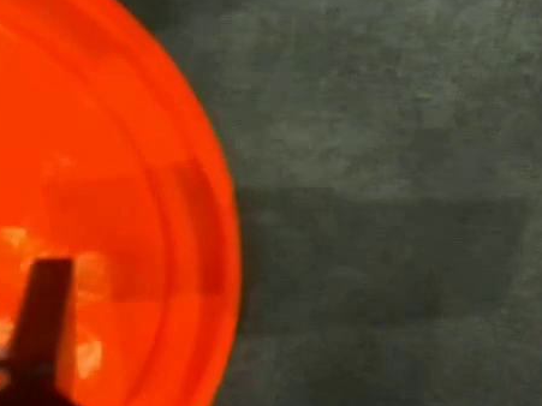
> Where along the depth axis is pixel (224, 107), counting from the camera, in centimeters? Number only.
16.8
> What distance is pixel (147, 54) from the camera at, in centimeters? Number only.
15.8
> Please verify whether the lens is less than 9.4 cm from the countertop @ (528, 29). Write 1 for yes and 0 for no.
0
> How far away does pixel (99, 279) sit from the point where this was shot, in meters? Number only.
0.177
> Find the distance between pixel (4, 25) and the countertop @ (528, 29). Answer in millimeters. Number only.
97
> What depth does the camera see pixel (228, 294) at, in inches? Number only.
7.0
